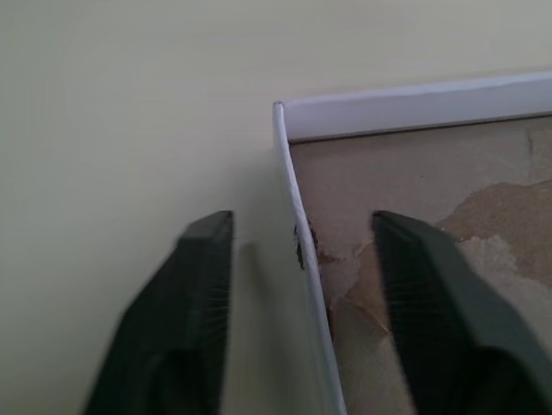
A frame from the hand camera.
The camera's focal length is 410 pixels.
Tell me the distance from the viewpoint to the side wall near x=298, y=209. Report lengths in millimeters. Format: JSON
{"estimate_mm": 103}
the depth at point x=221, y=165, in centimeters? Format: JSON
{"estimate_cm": 12.6}
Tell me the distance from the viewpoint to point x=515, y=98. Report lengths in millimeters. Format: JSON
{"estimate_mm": 136}
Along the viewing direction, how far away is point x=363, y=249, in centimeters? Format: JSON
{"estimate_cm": 11.9}
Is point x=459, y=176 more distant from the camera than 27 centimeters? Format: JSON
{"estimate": false}
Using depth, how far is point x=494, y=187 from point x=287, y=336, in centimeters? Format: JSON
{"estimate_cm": 8.8}
